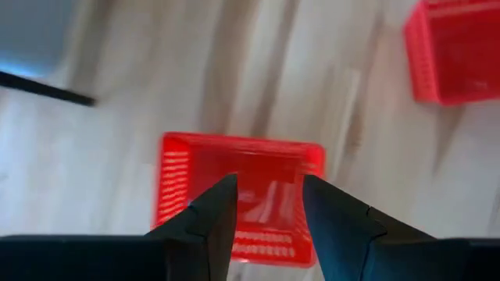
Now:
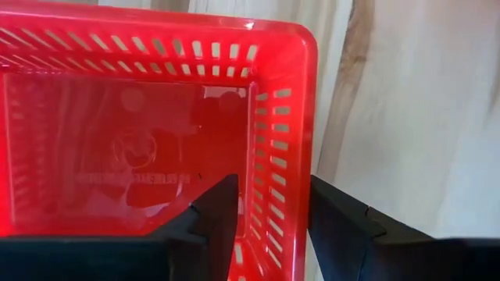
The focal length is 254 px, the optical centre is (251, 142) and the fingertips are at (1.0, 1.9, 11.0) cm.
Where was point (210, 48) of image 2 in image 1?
[277, 148]
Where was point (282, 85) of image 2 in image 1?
[313, 161]
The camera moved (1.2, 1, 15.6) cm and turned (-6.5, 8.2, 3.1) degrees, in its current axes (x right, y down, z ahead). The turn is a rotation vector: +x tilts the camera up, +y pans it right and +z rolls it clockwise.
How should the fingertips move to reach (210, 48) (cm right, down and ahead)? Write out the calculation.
Same point in image 1: (277, 148)
Lens distortion: small
With the camera's turn undone = (277, 148) rotated by (6.5, -8.2, -3.1) degrees = (240, 119)
Parallax in y = 119 - 48 = 71 px
Pixels from centre = 119 - 142 = -23 px
Depth = (focal length × move down - pixels from centre × move ahead) / parallax = (254 × 1 - (-23) × 15.6) / 71 = (254 - (-358.8)) / 71 = 612.8 / 71 = 8.6 cm
Right of the camera = (x - centre x) × depth / focal length = (210 - 251) × 8.6 / 254 = -1.4 cm
Down from the camera = (y - centre y) × depth / focal length = (48 - 142) × 8.6 / 254 = -3.2 cm
From the fingertips = (right, down, depth) - fingertips = (-1.4, -3.2, 8.6) - (1.0, 1.9, 11.0) = (-2.4, -5.1, -2.4) cm
Between the fingers? no
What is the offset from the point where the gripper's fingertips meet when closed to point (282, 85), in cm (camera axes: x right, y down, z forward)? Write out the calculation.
Same point in image 1: (313, 161)
Lens distortion: small
With the camera's turn undone = (313, 161) rotated by (6.5, -8.2, -3.1) degrees = (276, 130)
Parallax in y = 130 - 85 = 45 px
Pixels from centre = 130 - 142 = -12 px
Depth = (focal length × move down - pixels from centre × move ahead) / parallax = (254 × 1 - (-12) × 15.6) / 45 = (254 - (-187.2)) / 45 = 441.2 / 45 = 9.8 cm
Right of the camera = (x - centre x) × depth / focal length = (282 - 251) × 9.8 / 254 = 1.2 cm
Down from the camera = (y - centre y) × depth / focal length = (85 - 142) × 9.8 / 254 = -2.2 cm
From the fingertips = (right, down, depth) - fingertips = (1.2, -2.2, 9.8) - (1.0, 1.9, 11.0) = (0.2, -4.1, -1.2) cm
Between the fingers? no
